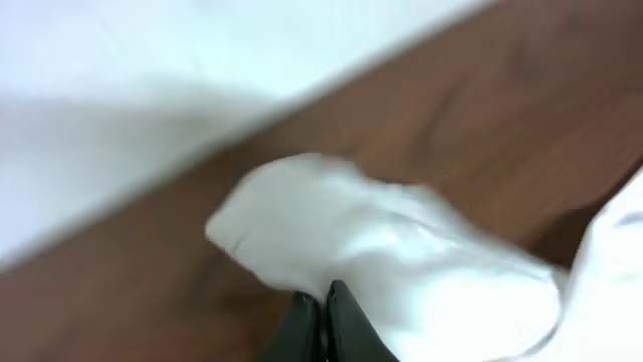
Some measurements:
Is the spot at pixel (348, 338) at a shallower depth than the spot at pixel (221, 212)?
yes
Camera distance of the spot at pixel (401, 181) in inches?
10.0 in
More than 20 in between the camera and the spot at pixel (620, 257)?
no
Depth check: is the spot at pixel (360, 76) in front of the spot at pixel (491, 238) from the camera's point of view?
no
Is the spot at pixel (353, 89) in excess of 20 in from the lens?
no
